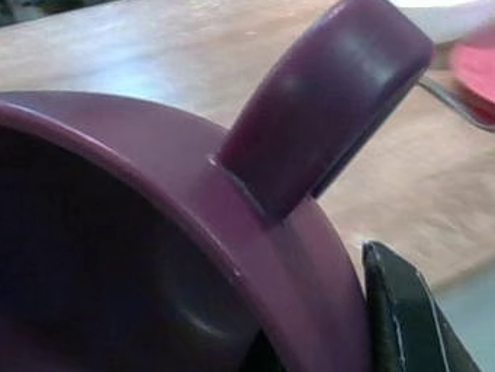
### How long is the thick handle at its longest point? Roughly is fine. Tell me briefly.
3 centimetres or so.

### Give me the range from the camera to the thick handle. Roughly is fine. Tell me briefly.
I'd estimate 7 centimetres.

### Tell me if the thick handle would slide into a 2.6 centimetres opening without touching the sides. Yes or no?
yes

